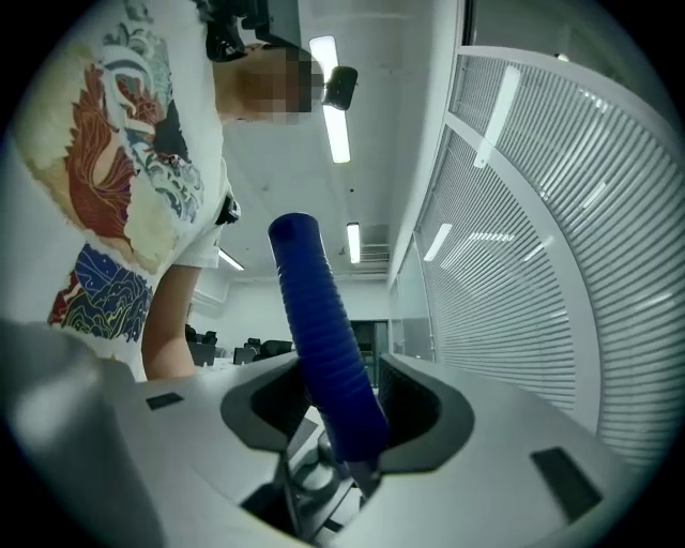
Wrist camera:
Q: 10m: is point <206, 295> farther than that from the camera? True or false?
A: False.
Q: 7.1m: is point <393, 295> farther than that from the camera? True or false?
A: False.
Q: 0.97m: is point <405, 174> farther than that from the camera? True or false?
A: True.
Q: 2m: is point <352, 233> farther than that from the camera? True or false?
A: True.
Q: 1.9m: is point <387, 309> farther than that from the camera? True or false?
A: True.
